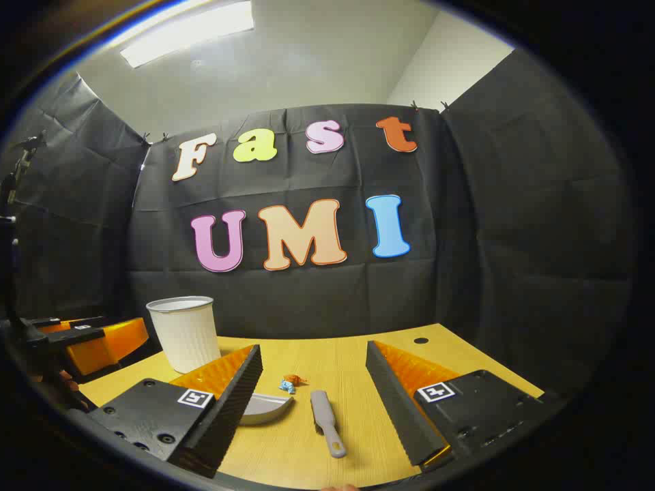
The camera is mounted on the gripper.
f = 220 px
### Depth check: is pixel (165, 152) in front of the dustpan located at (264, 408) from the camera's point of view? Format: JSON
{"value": false}

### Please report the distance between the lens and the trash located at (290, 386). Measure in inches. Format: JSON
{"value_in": 18}

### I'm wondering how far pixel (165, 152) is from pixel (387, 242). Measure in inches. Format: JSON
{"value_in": 59}

